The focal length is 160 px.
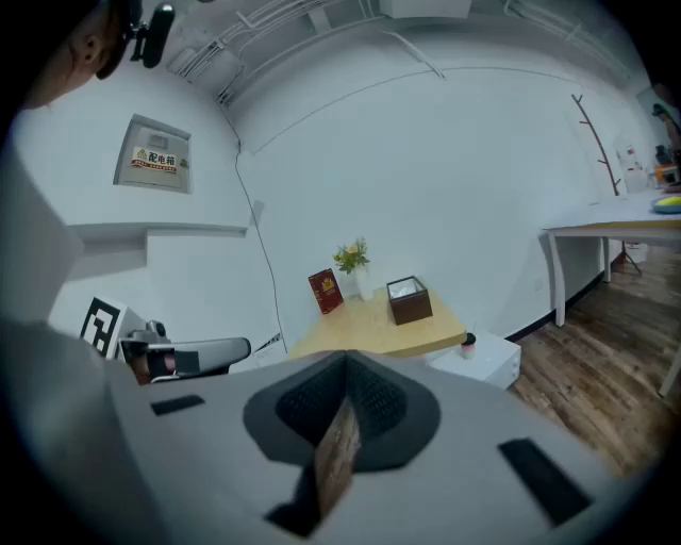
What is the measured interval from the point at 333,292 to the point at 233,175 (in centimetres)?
126.8

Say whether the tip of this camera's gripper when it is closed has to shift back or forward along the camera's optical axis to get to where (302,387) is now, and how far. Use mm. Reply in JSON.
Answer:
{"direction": "back", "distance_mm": 43}

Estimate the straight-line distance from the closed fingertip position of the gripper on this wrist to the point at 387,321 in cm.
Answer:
49.2

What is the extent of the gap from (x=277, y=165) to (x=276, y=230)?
0.533m

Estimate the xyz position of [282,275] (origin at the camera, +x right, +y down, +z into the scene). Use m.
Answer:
(-0.470, 0.045, 1.181)

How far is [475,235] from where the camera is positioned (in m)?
0.785

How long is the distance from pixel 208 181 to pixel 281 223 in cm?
61.7

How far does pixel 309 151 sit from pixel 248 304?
1.159 m

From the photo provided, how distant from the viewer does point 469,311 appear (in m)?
0.842

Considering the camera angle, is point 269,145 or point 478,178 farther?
point 269,145

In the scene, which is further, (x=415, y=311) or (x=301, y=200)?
(x=301, y=200)

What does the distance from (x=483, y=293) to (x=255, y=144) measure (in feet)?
7.024

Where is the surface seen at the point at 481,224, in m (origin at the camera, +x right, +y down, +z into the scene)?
(0.821, -0.270, 0.763)

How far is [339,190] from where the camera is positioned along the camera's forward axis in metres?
0.979

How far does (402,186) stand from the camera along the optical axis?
0.870 m

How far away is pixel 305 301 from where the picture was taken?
3.776 feet

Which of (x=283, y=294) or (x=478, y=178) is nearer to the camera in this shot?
(x=478, y=178)

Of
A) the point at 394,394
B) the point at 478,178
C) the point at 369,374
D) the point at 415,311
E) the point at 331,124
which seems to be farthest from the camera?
the point at 331,124

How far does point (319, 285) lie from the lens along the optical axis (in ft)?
2.857

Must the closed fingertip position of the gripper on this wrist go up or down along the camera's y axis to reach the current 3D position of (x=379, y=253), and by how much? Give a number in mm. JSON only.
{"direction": "up", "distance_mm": 148}

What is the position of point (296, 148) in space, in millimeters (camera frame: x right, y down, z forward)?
(-362, -925, 1028)

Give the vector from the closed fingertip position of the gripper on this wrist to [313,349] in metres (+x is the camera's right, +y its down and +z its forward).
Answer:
(-0.102, 0.235, 0.426)

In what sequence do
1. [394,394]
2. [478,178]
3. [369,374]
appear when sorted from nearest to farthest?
[394,394]
[369,374]
[478,178]

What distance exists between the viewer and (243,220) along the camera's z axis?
107.4cm

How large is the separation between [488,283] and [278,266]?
1.463 metres

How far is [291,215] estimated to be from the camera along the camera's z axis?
1103 mm

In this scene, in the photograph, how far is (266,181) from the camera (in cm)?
113.4
